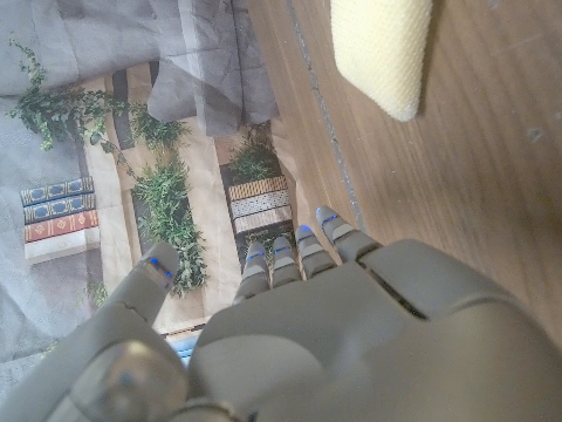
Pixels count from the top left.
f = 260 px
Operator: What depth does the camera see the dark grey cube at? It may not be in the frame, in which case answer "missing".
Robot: missing
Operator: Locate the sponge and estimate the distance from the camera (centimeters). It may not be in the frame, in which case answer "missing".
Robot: <383, 47>, 12.9 cm
